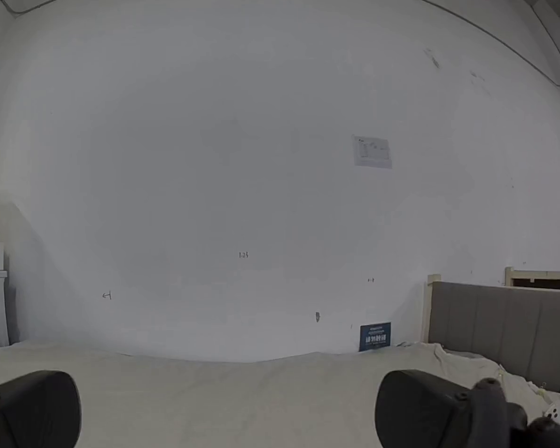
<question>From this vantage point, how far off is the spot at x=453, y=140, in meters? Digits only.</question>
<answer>1.449</answer>
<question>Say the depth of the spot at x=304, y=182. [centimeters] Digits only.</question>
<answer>124.0</answer>
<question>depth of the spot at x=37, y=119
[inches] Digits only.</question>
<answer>41.4</answer>
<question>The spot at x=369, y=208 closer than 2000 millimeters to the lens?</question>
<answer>yes</answer>
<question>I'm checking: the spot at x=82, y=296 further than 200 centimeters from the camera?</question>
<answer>no</answer>
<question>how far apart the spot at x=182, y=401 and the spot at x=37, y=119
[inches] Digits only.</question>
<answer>67.0</answer>
